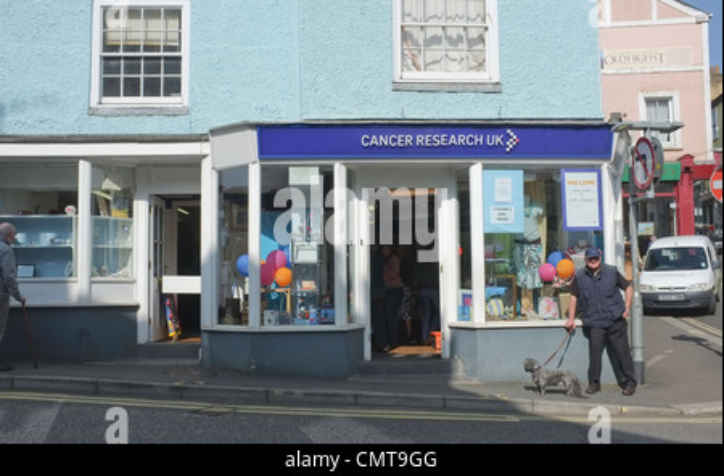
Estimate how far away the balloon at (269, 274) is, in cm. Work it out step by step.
Endpoints: (267, 263), (264, 286)
Actual span ≈ 32.7 cm
Span in the image = √((267 − 264)² + (286 − 263)²) = 23 px
Focal length ≈ 680 px
Depth = focal length × actual span / span in the image = 680 × 32.7 / 23 = 966.8 cm
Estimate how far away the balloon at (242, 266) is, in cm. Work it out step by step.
Endpoints: (244, 253), (244, 276)
Actual span ≈ 31.9 cm
Span in the image = 276 − 253 = 23 px
Depth = focal length × actual span / span in the image = 680 × 31.9 / 23 = 943.1 cm
